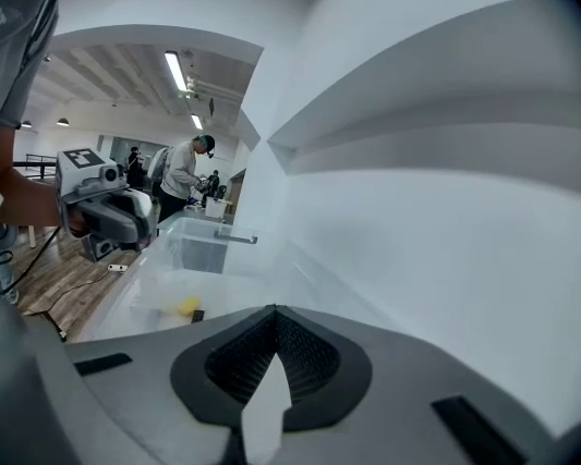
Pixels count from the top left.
Where along the depth axis is point 385,101, counting from the camera (inches)? Digits only. 10.0
How far back from the lens is point 346,99 (inches)? Digits only. 11.7
In the actual world, point 346,99 is how far from point 146,143 (inches)? Digits only. 183.4
So how far away from us is point 268,127 in this picture (inches)? Digits only. 26.7
Checking: how far is point 158,135 from point 268,127 (inches)? Digits only. 157.7
What is the distance between the camera and point 374,148 (inches)? Digits only. 13.3
